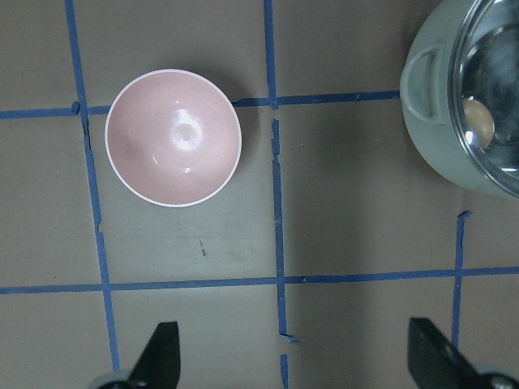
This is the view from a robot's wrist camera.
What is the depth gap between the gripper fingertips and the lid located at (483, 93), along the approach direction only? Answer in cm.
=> 27.0
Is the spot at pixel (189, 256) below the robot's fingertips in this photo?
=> no
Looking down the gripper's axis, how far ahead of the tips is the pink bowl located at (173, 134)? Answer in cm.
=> 31.8
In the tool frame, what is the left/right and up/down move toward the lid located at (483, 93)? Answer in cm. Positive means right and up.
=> (23.4, 14.3)
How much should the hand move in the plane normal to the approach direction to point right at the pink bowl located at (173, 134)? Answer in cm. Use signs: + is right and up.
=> (-12.2, 10.1)
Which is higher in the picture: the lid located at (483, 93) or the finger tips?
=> the lid located at (483, 93)
